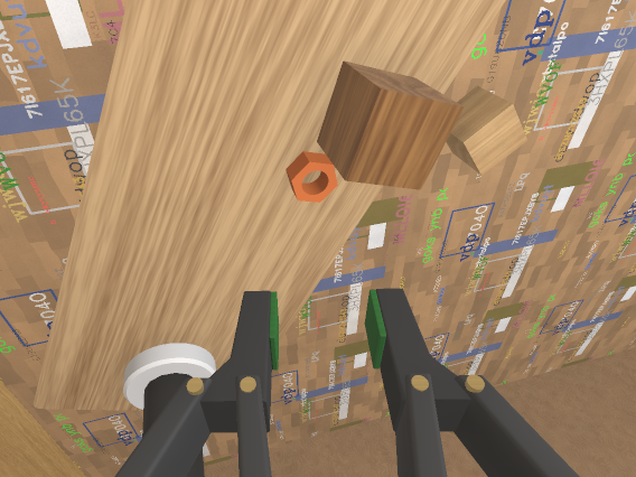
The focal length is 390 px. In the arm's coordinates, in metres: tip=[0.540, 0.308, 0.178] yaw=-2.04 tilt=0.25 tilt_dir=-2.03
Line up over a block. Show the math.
Block: pixel (385, 127)
Where the gripper would land: (248, 133)
Offset right in the picture: about 0.072 m
Offset up in the picture: about 0.017 m
Picture right, in the arm's axes = (cos(yaw), sin(yaw)) = (cos(-2.04), sin(-2.04)) = (-0.452, -0.892)
Picture up, in the arm's axes = (-sin(yaw), cos(yaw)) = (0.892, -0.452)
Move = offset right * picture right + offset up * picture up = 0.072 * (-0.452, -0.892) + 0.017 * (0.892, -0.452) = (-0.017, -0.072) m
Goal = tip + move = (0.540, 0.308) + (-0.017, -0.072) = (0.523, 0.236) m
Length of the move = sqrt((-0.017)^2 + (-0.072)^2) = 0.074 m
Lined up to begin with (within 0.02 m)? 0.074 >= 0.02, so no
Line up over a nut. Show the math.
Nut: pixel (316, 186)
Where the gripper would land: (248, 133)
Offset right in the picture: about 0.046 m
Offset up in the picture: about -0.047 m
Picture right, in the arm's axes = (cos(yaw), sin(yaw)) = (cos(-2.04), sin(-2.04)) = (-0.452, -0.892)
Picture up, in the arm's axes = (-sin(yaw), cos(yaw)) = (0.892, -0.452)
Move = offset right * picture right + offset up * picture up = 0.046 * (-0.452, -0.892) + (-0.047) * (0.892, -0.452) = (-0.063, -0.020) m
Goal = tip + move = (0.540, 0.308) + (-0.063, -0.020) = (0.477, 0.288) m
Length of the move = sqrt((-0.063)^2 + (-0.020)^2) = 0.066 m
Lined up to begin with (within 0.02 m)? 0.066 >= 0.02, so no
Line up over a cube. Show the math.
Cube: pixel (485, 130)
Where the gripper would land: (248, 133)
Offset right in the picture: about 0.157 m
Offset up in the picture: about -0.005 m
Picture right, in the arm's axes = (cos(yaw), sin(yaw)) = (cos(-2.04), sin(-2.04)) = (-0.452, -0.892)
Picture up, in the arm's axes = (-sin(yaw), cos(yaw)) = (0.892, -0.452)
Move = offset right * picture right + offset up * picture up = 0.157 * (-0.452, -0.892) + (-0.005) * (0.892, -0.452) = (-0.075, -0.138) m
Goal = tip + move = (0.540, 0.308) + (-0.075, -0.138) = (0.465, 0.170) m
Length of the move = sqrt((-0.075)^2 + (-0.138)^2) = 0.157 m
Lined up to begin with (within 0.02 m)? 0.157 >= 0.02, so no
